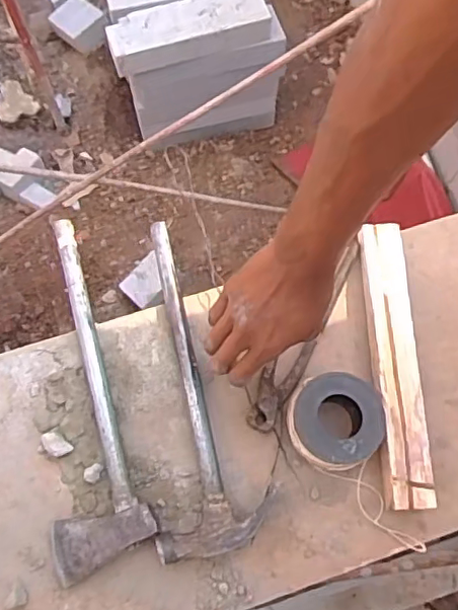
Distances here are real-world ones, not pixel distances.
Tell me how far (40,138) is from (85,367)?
7.900 feet

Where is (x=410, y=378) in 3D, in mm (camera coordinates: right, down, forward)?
(179, 73, 577)

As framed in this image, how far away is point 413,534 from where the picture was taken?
1.787ft

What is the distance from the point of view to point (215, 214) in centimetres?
236.4

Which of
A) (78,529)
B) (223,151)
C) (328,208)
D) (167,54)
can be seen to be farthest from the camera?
(223,151)

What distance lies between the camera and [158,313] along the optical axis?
0.608m

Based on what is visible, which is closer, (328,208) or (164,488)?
(328,208)

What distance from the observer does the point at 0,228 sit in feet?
8.458

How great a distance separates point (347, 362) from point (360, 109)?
0.335 m

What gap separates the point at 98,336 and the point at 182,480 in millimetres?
168

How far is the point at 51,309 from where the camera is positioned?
2.296 meters

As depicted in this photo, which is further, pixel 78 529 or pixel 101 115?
pixel 101 115

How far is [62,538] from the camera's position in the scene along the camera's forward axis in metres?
0.522

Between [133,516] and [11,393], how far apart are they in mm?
177

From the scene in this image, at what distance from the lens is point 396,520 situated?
542 millimetres

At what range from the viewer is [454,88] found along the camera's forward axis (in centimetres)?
30.1

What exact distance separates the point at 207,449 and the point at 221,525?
68 millimetres

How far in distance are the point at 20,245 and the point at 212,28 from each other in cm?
113.0

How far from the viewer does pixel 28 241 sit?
2.367m

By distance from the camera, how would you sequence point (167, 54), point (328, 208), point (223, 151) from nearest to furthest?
point (328, 208)
point (167, 54)
point (223, 151)

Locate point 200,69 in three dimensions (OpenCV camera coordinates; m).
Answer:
(-0.113, -0.915, 2.259)

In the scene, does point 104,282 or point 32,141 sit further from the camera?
point 32,141

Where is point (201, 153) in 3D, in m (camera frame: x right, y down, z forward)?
(-0.125, -0.675, 2.588)
